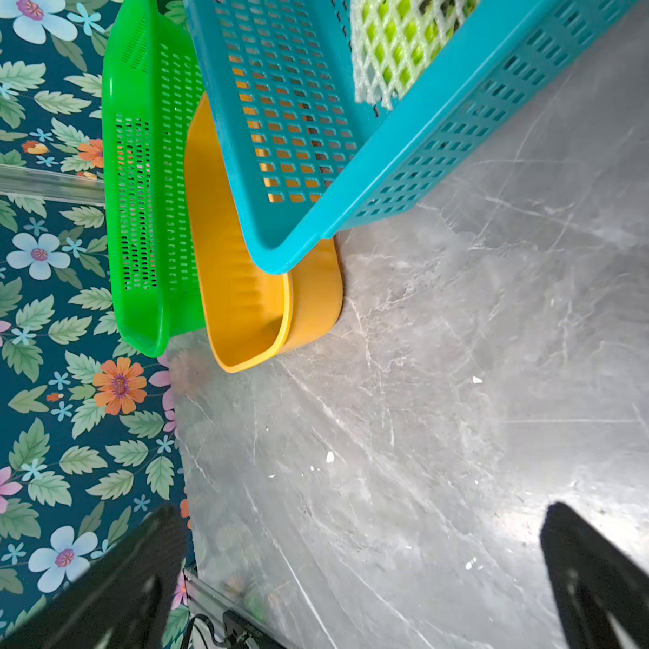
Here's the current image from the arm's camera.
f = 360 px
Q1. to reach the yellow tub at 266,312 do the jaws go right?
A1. no

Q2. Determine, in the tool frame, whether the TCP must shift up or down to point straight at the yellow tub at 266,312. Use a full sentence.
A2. For pointing at the yellow tub at 266,312, the required vertical shift in gripper coordinates is down.

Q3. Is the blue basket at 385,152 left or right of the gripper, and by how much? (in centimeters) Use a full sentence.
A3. The off-center distance of the blue basket at 385,152 from the gripper centerline is 1.1 centimeters right.

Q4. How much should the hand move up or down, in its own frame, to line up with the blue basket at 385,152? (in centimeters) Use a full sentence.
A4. The gripper's vertical error to the blue basket at 385,152, expressed in its own frame, is 7.8 centimeters up.

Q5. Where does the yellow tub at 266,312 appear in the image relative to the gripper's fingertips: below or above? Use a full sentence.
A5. The yellow tub at 266,312 appears above the gripper's fingertips in the image.

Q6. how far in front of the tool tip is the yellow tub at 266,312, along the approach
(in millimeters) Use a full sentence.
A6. In the gripper's forward direction, the gap from the tips to the yellow tub at 266,312 measures 300 millimeters.

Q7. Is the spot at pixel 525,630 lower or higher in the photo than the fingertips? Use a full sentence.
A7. The spot at pixel 525,630 is lower in the photo.

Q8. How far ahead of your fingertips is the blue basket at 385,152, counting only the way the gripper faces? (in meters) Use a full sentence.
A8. The forward distance from the fingertips along the tool axis to the blue basket at 385,152 is 0.086 meters.

